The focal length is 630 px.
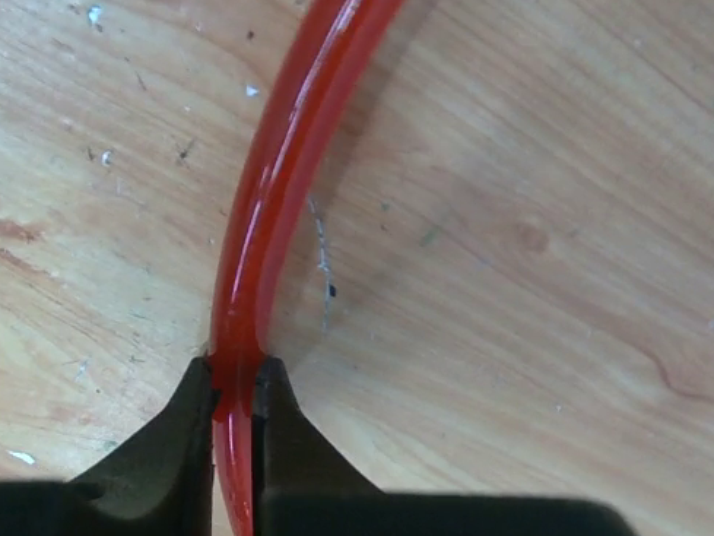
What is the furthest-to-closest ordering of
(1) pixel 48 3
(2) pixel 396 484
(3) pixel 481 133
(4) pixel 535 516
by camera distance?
(2) pixel 396 484, (3) pixel 481 133, (1) pixel 48 3, (4) pixel 535 516

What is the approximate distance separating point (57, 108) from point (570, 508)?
109 mm

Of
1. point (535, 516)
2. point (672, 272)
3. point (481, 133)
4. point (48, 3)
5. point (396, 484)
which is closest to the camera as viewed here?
point (535, 516)

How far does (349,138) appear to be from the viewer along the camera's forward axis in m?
0.120

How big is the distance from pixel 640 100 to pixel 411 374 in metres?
0.074

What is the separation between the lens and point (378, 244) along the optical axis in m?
0.133

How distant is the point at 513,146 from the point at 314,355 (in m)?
0.063

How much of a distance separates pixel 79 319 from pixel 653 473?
155 millimetres

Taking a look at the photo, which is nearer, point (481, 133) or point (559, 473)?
point (481, 133)

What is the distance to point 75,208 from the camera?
4.79 inches

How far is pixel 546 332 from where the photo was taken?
0.149 m

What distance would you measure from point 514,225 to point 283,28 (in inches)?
2.37

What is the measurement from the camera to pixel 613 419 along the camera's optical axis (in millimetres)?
166

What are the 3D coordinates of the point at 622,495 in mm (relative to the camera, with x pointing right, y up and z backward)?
(73, -63, -183)

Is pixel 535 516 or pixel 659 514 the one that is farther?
pixel 659 514

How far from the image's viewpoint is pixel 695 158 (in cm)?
12.9

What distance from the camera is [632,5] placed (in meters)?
0.112

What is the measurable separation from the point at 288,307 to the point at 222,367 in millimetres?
20

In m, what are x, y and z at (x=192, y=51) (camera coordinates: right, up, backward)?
(-0.029, 0.038, -0.108)

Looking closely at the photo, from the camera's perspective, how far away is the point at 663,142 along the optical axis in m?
0.126

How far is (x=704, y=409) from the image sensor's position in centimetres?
16.7

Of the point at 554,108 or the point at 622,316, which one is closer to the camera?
the point at 554,108

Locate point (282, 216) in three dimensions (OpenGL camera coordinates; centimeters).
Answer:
(-1.5, 1.0, -12.3)
